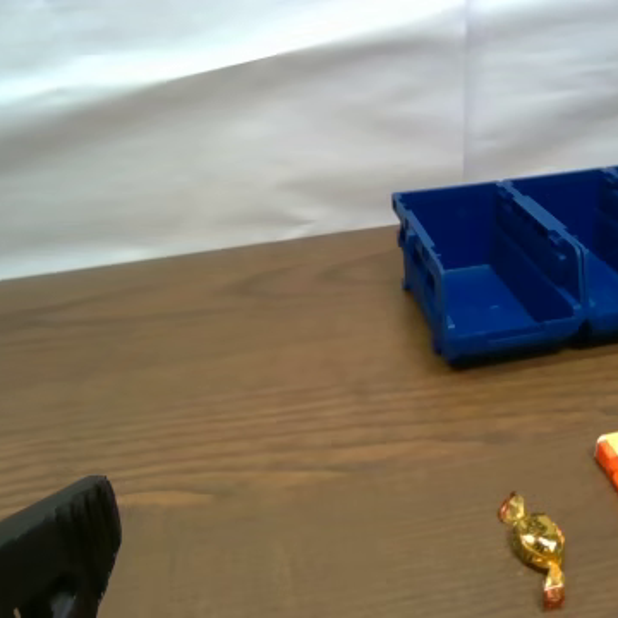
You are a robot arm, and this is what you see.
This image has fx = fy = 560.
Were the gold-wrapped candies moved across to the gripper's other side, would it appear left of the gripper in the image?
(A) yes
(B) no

A

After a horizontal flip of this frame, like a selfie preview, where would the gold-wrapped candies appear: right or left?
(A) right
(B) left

B

